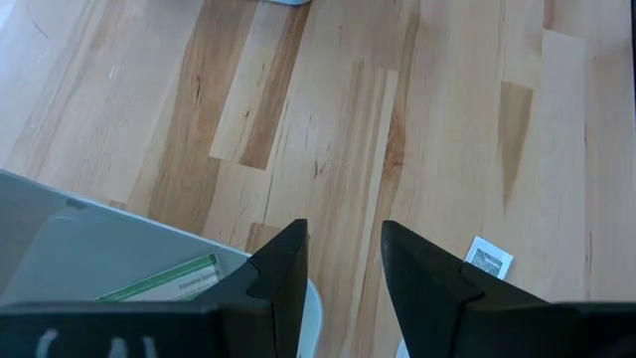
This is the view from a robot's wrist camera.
**Relative to the square sachet at (487, 261), is the camera's pointing error a rightward one?**
No.

**Approaching the green-white strip at (158, 281) to sweep it apart from the square sachet at (487, 261): come at it from the left or right, in camera terms?**
Right.

**As seen from the camera, a string stretched from the gripper to the green-white strip at (158, 281) would run in which direction, left or right?**
Left.

